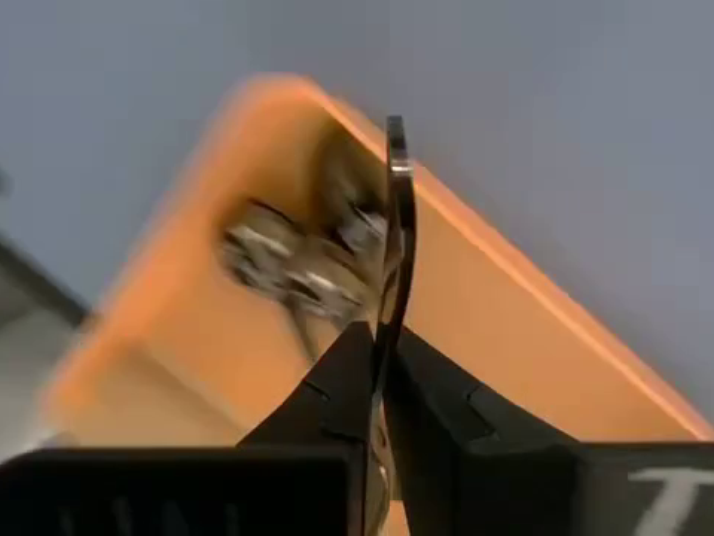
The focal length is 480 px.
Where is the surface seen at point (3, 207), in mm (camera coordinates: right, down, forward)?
(-187, -32, 247)

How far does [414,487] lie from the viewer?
8.0cm

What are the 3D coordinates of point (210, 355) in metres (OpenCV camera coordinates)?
(-0.079, 0.047, 0.259)

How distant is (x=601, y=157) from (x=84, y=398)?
0.24 m

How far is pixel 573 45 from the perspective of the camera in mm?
179

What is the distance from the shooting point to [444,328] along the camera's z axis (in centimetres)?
22.7

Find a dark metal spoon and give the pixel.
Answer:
[397, 224]

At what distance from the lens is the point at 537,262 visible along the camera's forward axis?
0.21 m

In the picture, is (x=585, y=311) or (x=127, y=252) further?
(x=127, y=252)

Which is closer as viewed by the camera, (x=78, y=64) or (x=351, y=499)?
(x=351, y=499)

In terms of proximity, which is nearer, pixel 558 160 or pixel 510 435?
pixel 510 435

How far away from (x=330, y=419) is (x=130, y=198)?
207mm

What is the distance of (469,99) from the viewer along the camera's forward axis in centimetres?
19.1

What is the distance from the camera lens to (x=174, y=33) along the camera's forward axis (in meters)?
0.20

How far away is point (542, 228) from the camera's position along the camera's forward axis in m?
0.21

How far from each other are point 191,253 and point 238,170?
49 millimetres

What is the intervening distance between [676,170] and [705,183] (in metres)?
0.01

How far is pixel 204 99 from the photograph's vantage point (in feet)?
0.68
